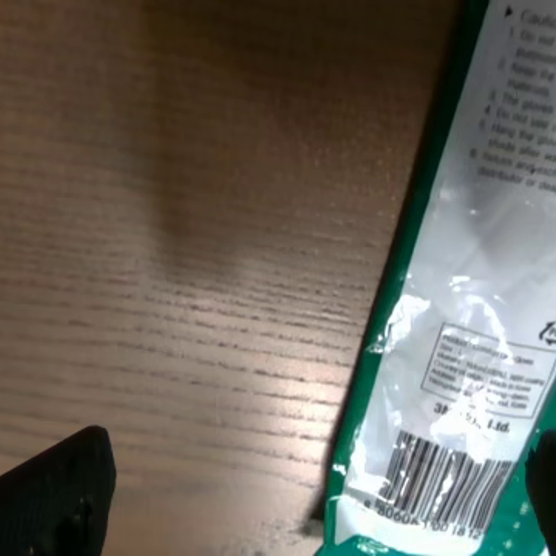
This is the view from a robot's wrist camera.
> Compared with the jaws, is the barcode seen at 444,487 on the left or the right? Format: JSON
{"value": "right"}
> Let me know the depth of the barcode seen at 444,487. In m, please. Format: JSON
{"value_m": 0.152}
